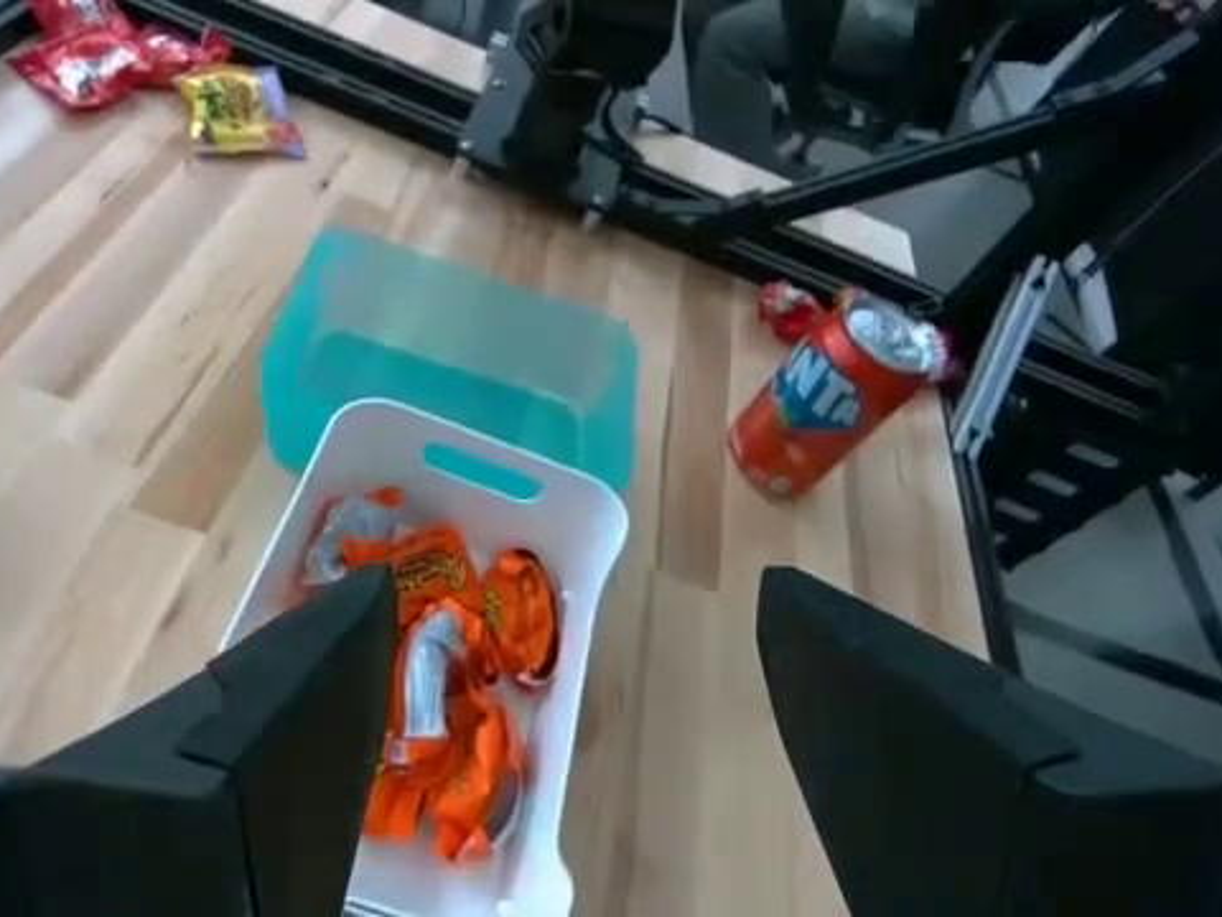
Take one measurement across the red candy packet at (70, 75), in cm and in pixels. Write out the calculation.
Real size ~ 7.2 cm
Endpoints: (33, 86), (141, 55)
Size in the image = sqrt((141 - 33)**2 + (86 - 55)**2) = 112 px
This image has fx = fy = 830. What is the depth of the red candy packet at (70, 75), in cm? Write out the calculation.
Depth = focal length * real size / size in the image = 830 * 7.2 / 112 = 53.4 cm
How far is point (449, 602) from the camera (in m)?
0.370
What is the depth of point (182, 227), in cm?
50.6
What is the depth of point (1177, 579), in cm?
210.4
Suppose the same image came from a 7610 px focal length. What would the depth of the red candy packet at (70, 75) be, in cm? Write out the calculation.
Depth = focal length * real size / size in the image = 7610 * 7.2 / 112 = 489.2 cm
